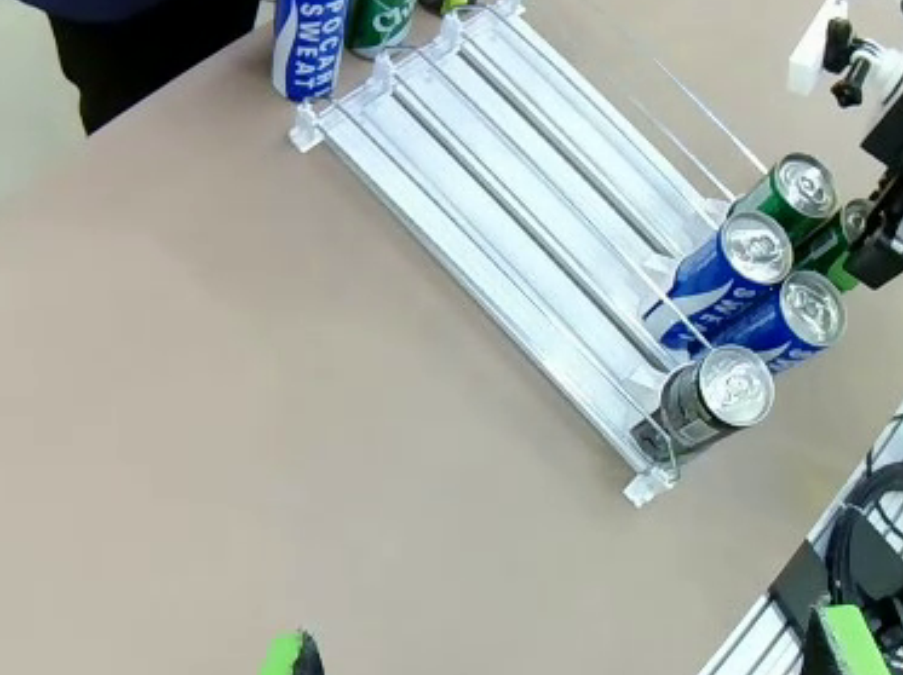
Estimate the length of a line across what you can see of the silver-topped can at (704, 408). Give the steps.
Actual size ≈ 5.0 cm
Endpoints: (685, 365), (717, 438)
Apparent size = √((717 - 685)² + (438 - 365)²) = 80 px
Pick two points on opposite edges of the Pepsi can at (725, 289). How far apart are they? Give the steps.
Actual size ≈ 5.0 cm
Endpoints: (692, 255), (744, 309)
Apparent size = √((744 - 692)² + (309 - 255)²) = 75 px
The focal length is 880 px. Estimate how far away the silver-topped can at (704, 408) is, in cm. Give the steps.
Distance = focal length × actual size / apparent size = 880 × 5.0 / 80 = 55.0 cm
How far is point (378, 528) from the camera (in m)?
0.57
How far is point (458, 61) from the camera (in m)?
0.68
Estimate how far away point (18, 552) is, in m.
0.51
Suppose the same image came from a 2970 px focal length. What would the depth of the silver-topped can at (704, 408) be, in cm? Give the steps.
Distance = focal length × actual size / apparent size = 2970 × 5.0 / 80 = 185.6 cm
